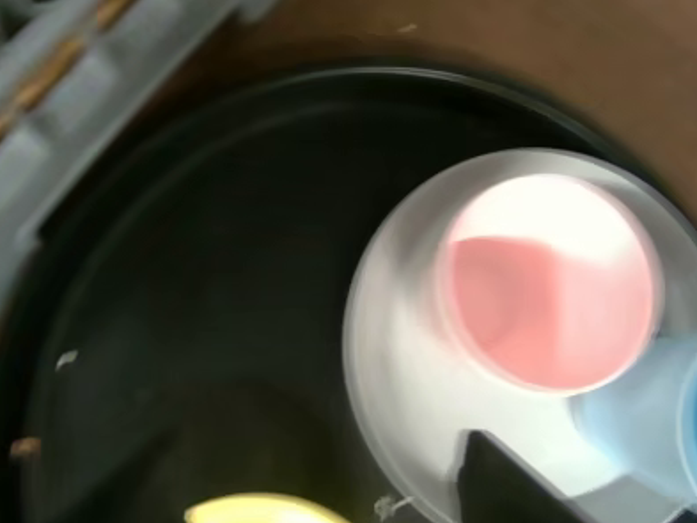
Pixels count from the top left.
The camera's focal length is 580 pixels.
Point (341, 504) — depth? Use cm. Approx. 26.6 cm
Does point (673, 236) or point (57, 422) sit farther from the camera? Point (673, 236)
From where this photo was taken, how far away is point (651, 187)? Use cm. Approx. 29.5 cm
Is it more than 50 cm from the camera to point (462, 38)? No
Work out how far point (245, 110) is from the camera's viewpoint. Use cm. Approx. 28.2 cm
